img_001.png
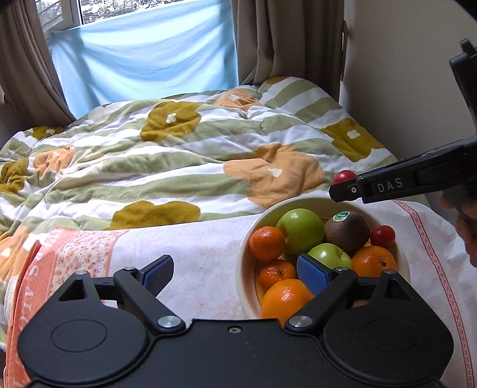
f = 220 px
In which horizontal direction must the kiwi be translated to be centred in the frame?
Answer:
left
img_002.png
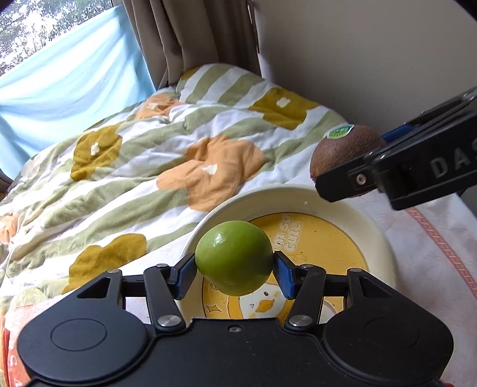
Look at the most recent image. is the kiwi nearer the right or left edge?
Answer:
right
